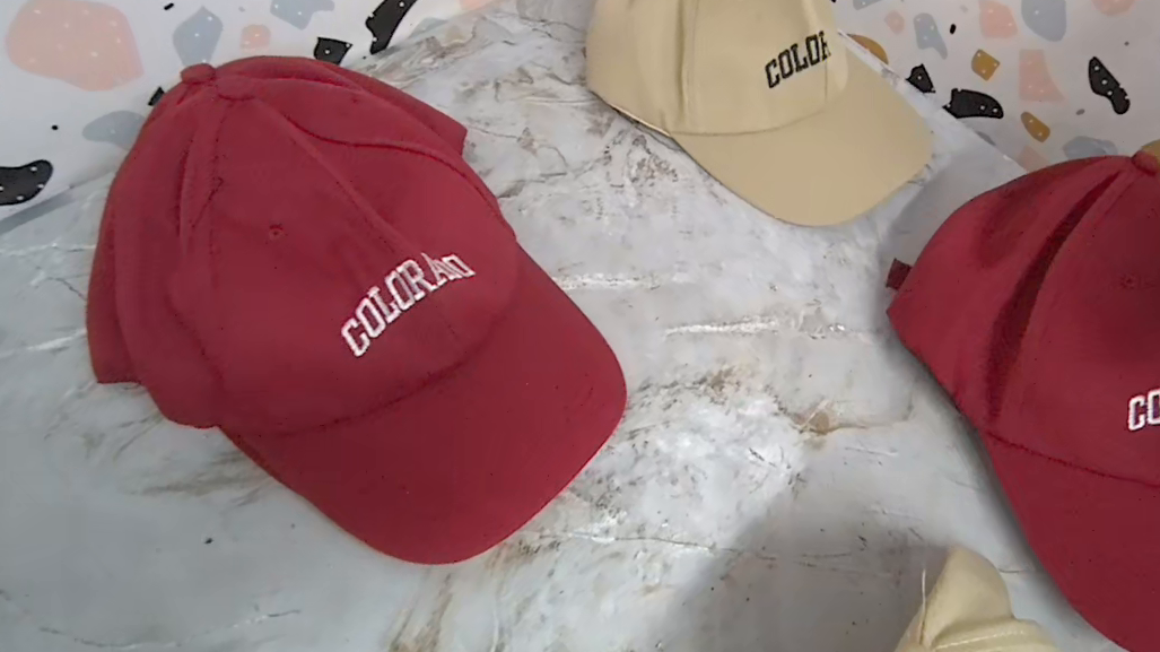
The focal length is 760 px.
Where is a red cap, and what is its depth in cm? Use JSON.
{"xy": [322, 302], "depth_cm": 33.4}
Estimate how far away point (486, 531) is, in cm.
34.4
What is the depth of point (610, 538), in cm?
36.8
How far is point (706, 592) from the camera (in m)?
0.361
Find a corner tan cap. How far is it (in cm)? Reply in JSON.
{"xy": [721, 58], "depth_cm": 49.3}
